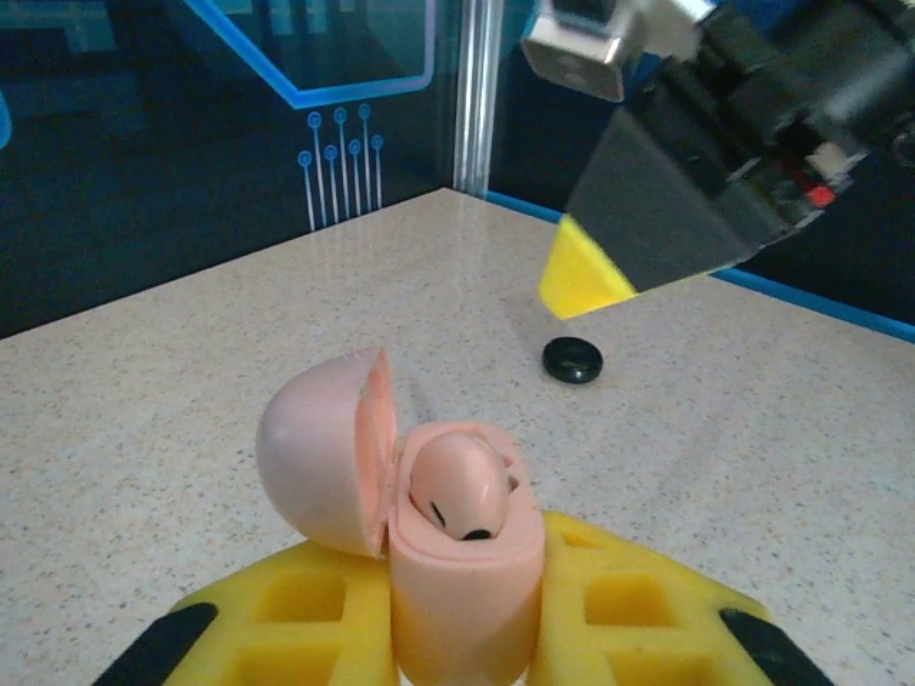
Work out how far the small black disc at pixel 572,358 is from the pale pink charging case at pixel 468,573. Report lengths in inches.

15.3 inches

